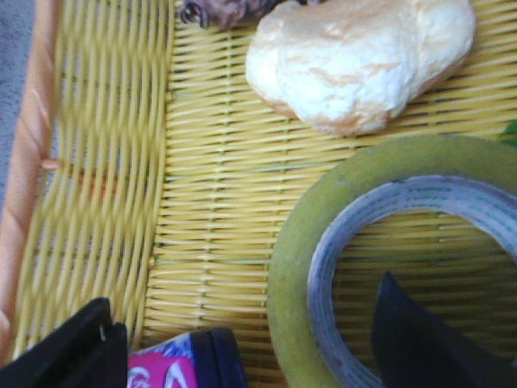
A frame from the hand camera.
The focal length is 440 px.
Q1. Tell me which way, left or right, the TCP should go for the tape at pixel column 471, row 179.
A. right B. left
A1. A.

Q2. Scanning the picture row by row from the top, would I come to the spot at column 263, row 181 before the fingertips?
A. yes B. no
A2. A.

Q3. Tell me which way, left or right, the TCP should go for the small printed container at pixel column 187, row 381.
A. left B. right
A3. A.

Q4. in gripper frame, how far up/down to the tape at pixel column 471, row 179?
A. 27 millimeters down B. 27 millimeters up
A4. B.

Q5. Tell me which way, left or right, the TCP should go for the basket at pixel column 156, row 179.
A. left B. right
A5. A.

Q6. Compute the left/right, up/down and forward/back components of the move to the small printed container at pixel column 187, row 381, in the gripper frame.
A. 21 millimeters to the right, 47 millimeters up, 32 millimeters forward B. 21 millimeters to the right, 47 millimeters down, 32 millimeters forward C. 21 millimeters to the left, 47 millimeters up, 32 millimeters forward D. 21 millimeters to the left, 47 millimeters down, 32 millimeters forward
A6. D.

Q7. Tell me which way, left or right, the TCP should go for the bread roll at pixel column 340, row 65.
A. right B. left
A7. A.

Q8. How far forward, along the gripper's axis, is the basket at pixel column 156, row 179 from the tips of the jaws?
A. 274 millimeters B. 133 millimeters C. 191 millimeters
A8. B.

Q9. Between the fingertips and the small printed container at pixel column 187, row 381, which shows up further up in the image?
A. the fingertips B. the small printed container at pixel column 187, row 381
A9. A.

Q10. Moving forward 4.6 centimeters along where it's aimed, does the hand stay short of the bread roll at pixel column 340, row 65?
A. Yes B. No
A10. A.

